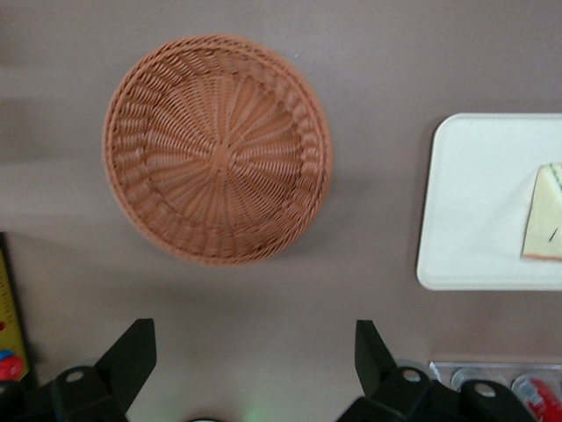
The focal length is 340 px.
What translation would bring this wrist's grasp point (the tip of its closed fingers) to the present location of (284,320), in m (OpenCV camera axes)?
(0.015, 0.122, 0.404)

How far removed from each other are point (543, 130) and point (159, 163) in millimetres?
537

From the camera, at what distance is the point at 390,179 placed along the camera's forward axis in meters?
0.494

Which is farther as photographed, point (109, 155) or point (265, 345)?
point (265, 345)

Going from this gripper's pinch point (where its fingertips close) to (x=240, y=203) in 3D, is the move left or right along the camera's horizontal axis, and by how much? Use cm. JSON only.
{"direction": "left", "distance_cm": 5.0}

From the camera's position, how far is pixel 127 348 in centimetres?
12.2

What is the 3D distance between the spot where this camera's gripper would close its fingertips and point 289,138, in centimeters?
33.9

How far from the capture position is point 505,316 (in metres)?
0.559

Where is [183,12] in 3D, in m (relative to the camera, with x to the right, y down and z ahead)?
(-0.128, -0.260, 0.433)

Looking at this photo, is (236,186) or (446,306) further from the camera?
(446,306)

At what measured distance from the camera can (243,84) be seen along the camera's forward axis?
1.458 ft

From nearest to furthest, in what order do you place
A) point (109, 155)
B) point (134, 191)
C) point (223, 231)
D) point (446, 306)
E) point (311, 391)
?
point (109, 155)
point (134, 191)
point (223, 231)
point (446, 306)
point (311, 391)

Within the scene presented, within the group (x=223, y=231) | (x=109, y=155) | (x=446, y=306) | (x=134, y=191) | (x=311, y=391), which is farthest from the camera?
(x=311, y=391)

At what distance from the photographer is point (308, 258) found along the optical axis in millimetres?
533

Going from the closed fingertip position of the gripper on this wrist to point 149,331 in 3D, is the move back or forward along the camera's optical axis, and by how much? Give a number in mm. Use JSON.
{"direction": "back", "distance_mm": 20}

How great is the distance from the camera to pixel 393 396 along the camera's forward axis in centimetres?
9.4

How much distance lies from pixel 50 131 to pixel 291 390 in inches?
22.43

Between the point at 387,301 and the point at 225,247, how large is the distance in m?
0.278

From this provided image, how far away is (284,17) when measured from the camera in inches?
17.05

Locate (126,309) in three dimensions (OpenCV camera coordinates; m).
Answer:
(-0.262, 0.157, 0.565)

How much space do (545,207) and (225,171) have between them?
465 mm

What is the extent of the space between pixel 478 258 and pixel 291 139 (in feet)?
1.126

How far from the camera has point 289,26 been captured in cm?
43.6

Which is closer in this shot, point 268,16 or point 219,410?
point 268,16

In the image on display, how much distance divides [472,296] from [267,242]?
0.350 metres

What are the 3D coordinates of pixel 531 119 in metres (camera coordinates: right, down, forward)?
(0.341, -0.133, 0.465)

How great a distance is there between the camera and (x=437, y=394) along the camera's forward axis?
0.101 meters
